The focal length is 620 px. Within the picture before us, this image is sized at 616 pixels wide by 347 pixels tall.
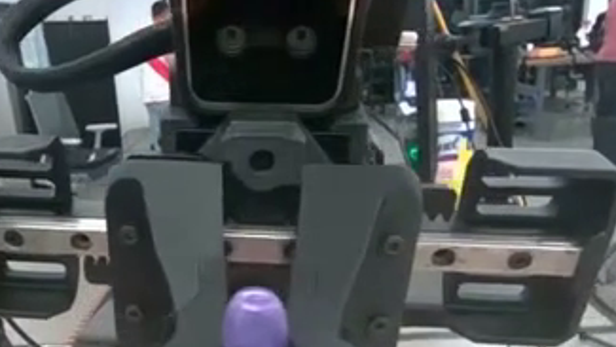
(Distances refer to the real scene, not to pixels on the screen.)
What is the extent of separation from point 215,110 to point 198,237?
5.1 centimetres

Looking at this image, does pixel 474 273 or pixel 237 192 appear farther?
pixel 474 273

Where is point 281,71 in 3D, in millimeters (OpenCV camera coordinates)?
(-8, -29, 181)

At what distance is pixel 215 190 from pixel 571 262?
10.4 centimetres

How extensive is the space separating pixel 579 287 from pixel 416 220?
0.213ft

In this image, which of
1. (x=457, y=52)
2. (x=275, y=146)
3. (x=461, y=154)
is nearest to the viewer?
(x=275, y=146)

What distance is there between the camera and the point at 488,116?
53.41 inches

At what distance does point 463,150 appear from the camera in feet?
4.352

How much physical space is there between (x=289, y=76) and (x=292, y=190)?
0.110 feet

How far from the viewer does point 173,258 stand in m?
0.141

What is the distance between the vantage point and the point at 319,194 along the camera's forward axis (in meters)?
0.154

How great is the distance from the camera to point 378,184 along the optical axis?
0.511 ft

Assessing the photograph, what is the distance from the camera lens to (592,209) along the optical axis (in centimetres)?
18.7

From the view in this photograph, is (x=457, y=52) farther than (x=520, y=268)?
Yes

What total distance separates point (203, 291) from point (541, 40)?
116.5 cm

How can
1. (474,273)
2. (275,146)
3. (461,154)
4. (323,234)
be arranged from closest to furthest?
1. (323,234)
2. (275,146)
3. (474,273)
4. (461,154)

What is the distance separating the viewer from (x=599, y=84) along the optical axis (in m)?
4.995

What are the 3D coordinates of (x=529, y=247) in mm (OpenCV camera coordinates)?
(60, 21, 182)

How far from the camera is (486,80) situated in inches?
53.61

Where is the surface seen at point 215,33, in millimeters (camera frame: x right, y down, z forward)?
(-26, -39, 174)

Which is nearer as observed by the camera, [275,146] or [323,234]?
[323,234]

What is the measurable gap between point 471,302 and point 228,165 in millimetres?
87

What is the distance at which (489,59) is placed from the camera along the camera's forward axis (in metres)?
1.343
